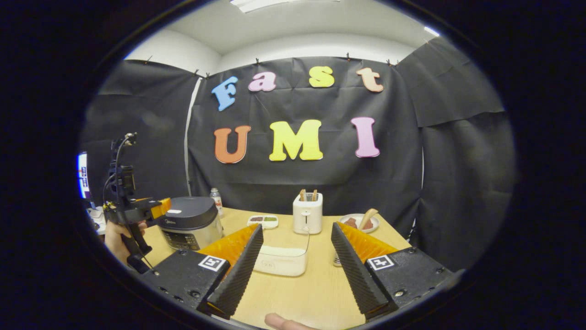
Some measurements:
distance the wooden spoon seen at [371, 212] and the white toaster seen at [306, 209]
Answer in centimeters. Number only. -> 26.8
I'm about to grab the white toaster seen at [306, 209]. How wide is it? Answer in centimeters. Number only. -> 12.1
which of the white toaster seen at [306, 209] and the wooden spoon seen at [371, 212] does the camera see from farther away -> white toaster
